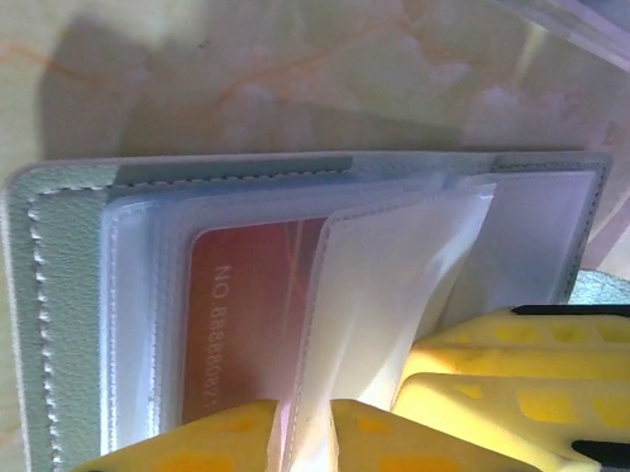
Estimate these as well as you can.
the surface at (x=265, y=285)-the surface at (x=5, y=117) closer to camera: The surface at (x=5, y=117)
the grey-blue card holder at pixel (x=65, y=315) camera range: 2.8 inches
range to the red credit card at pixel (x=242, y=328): 3.3 inches
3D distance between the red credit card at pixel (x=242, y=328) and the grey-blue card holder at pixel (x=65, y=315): 1.1 inches
